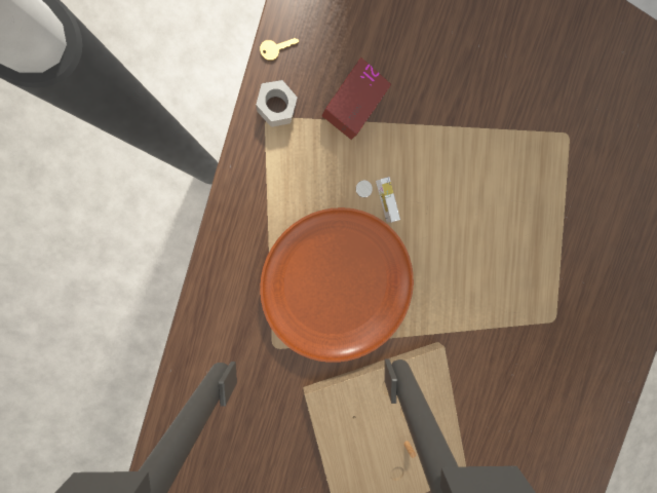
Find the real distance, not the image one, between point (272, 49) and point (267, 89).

5.3 centimeters

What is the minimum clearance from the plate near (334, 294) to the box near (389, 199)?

0.8 centimeters

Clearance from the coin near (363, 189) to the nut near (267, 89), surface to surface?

10.4 centimeters

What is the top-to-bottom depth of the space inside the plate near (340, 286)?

1.9 centimeters

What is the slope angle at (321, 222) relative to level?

32°

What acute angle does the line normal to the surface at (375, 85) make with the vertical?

0°

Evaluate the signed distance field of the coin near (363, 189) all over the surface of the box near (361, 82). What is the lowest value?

4.9 centimeters

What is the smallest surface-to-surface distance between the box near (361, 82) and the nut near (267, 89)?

3.2 centimeters

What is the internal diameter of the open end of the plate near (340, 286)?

17.9 centimeters

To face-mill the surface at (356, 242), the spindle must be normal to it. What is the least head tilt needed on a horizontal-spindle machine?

90°

